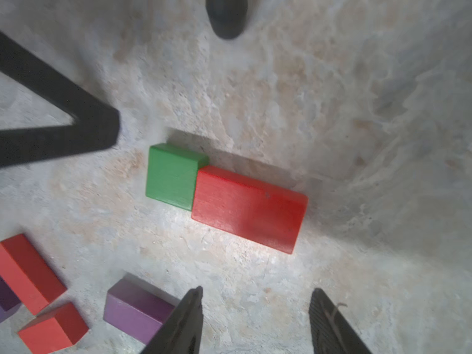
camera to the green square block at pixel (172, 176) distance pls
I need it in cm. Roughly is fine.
12
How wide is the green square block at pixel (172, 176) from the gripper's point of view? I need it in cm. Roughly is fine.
3
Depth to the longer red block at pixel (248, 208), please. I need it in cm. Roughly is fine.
11
